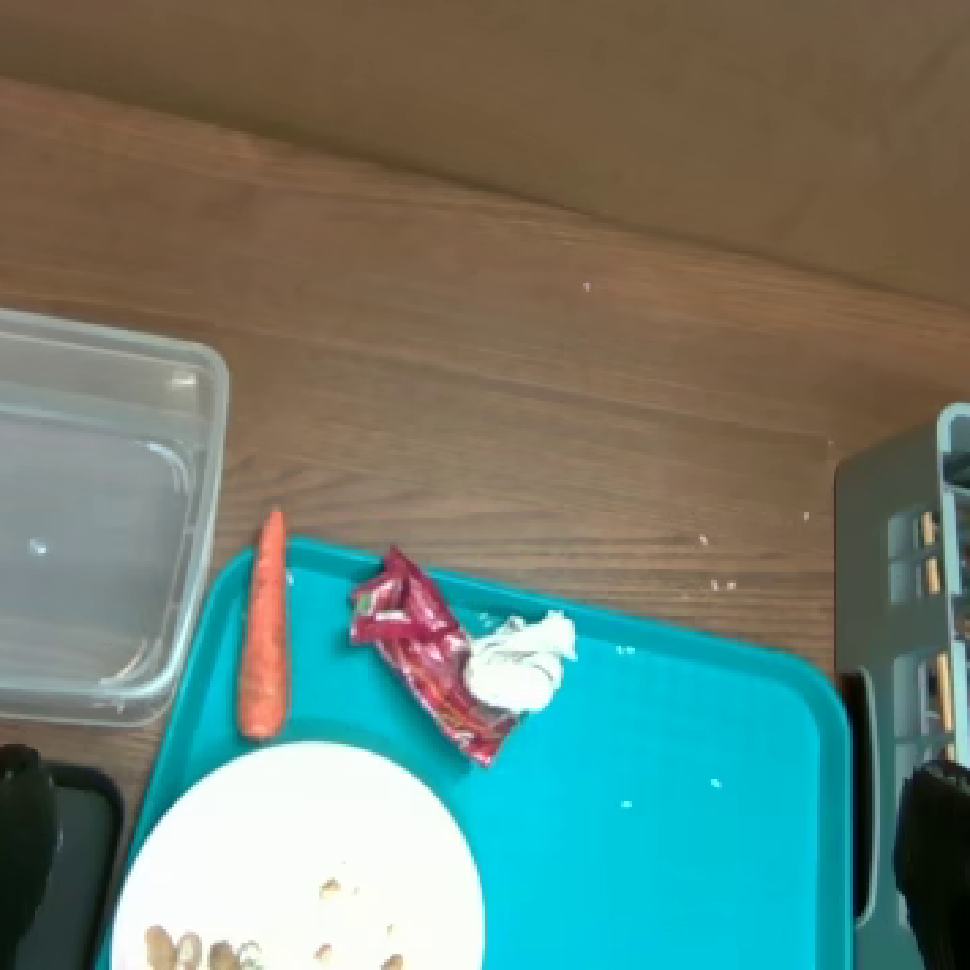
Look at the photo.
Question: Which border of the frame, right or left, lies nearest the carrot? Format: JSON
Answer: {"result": "left"}

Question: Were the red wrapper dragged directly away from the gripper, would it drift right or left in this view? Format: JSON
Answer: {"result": "left"}

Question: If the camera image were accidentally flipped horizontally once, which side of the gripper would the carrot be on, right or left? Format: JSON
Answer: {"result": "right"}

